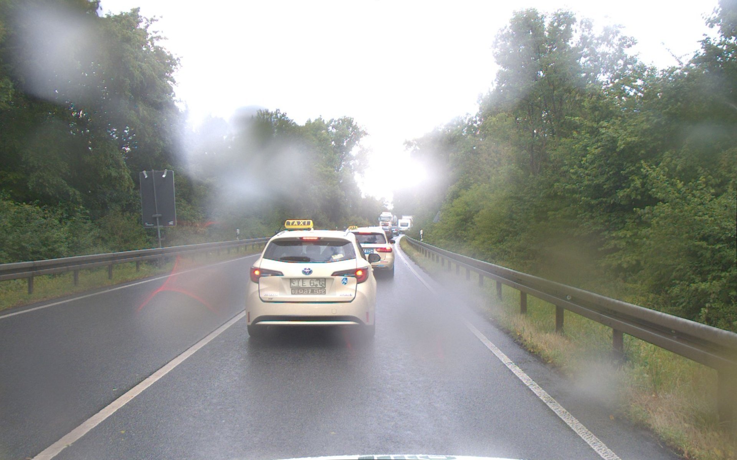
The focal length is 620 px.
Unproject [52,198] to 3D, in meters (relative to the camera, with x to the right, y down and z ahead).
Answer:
(-10.96, -0.91, 21.10)

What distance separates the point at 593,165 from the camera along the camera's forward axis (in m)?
16.8

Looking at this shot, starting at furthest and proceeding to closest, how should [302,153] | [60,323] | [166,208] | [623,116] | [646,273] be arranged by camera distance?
[302,153], [166,208], [623,116], [646,273], [60,323]

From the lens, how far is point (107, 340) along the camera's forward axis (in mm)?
8288

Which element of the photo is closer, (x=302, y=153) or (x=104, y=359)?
(x=104, y=359)

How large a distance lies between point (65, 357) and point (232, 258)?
853 inches

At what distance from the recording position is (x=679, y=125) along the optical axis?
14.0 meters

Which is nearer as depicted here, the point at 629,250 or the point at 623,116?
the point at 629,250

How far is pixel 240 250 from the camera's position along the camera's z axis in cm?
3302

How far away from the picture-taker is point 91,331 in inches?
357

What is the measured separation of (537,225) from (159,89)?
1559 cm

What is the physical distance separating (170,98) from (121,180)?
7269 mm

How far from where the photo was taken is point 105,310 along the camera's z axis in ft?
36.9

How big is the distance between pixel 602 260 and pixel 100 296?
1146cm

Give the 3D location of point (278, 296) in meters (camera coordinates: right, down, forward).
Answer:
(-1.19, 0.82, 7.65)

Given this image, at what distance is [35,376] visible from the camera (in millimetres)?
6387

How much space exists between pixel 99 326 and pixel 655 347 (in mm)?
7707

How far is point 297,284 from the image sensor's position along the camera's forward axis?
7.61m

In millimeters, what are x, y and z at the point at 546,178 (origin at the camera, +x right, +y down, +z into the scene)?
(6099, -1625, 22058)

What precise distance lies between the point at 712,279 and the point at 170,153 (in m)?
24.2

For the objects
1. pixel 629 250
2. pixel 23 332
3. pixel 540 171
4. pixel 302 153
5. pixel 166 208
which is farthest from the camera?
pixel 302 153

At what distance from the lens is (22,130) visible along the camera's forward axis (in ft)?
67.3

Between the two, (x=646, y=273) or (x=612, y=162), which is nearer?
(x=646, y=273)
